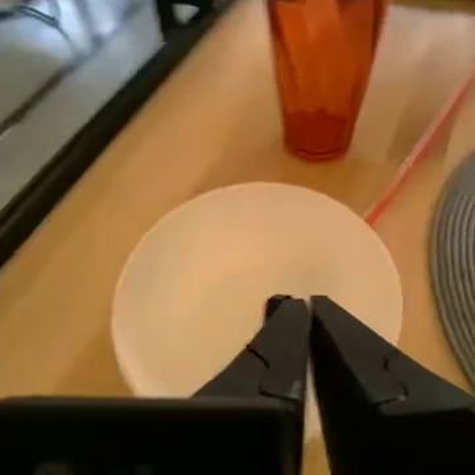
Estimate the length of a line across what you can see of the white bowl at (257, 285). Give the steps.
Physical span ≈ 16.4 cm
Edges: (111, 316), (384, 244)
Span in the image = sqrt((384 - 111)^2 + (316 - 244)^2) = 282 px
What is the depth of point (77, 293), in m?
0.309
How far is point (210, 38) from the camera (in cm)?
49.4
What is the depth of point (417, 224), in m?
0.327
